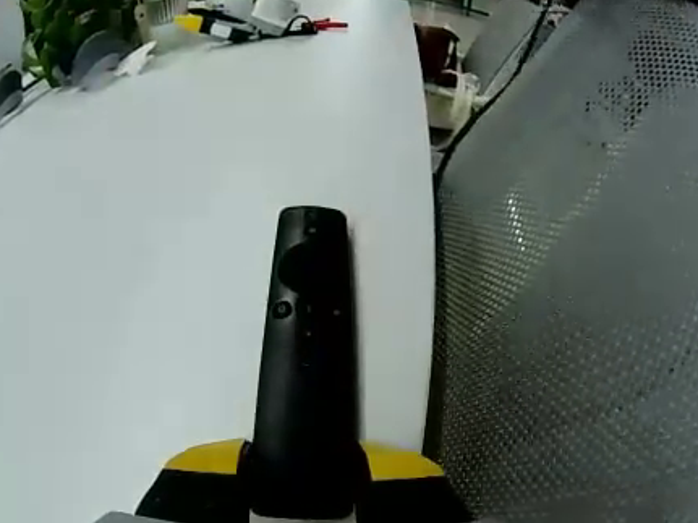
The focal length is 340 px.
**Question:** ok so point <444, 46> and point <350, 246>, which one is further away from the camera in this shot
**Answer:** point <444, 46>

**Question:** ok so point <140, 117> and point <439, 49>, which one is further away from the camera in this shot
**Answer:** point <439, 49>

**Question:** ok so point <429, 59> and point <243, 225>, which one is further away from the camera in this shot
**Answer:** point <429, 59>

**Question:** Find the distance between point <496, 379> and the camera. Measure in cm. Leave out the unit.
**Answer:** 12.7

